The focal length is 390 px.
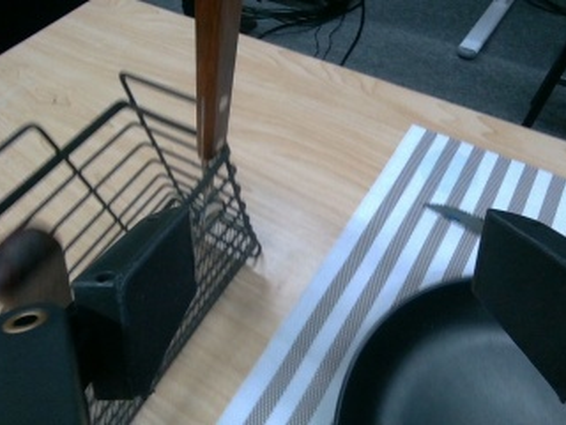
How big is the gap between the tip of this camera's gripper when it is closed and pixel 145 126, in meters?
0.165

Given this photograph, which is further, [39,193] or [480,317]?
[39,193]

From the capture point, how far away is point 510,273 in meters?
0.083

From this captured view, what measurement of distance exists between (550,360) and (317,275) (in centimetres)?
22.1

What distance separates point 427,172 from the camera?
33.3 cm

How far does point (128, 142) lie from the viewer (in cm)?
38.9

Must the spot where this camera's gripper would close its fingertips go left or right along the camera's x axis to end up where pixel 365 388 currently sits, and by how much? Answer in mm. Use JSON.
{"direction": "right", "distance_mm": 36}

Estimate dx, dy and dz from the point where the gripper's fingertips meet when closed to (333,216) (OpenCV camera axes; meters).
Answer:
(0.029, -0.003, 0.205)

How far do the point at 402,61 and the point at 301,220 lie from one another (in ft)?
4.060

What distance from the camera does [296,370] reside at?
9.96 inches

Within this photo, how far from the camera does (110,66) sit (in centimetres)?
46.5

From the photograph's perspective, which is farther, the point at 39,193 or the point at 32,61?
the point at 32,61

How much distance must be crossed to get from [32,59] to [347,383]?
0.528 m

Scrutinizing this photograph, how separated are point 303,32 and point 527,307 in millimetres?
1593

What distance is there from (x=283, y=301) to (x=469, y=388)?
5.18 inches

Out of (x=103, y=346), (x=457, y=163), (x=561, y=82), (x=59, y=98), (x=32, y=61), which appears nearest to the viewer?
(x=103, y=346)

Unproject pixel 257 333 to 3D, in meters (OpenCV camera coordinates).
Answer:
(-0.018, 0.085, 0.270)

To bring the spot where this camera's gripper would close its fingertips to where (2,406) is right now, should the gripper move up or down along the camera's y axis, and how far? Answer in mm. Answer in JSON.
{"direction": "down", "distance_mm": 16}

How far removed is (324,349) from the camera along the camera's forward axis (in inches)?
10.19

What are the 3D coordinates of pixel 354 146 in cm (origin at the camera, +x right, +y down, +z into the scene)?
(6.7, -6.2, 35.8)

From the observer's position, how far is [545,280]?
0.072 meters

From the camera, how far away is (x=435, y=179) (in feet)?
1.075

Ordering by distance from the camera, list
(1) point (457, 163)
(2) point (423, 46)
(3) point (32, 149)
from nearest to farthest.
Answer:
1. (1) point (457, 163)
2. (3) point (32, 149)
3. (2) point (423, 46)

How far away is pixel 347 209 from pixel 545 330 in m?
0.249

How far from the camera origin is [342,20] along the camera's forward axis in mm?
1517

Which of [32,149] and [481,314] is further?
[32,149]

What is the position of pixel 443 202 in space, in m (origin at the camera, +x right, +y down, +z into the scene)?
(0.133, -0.008, 0.313)
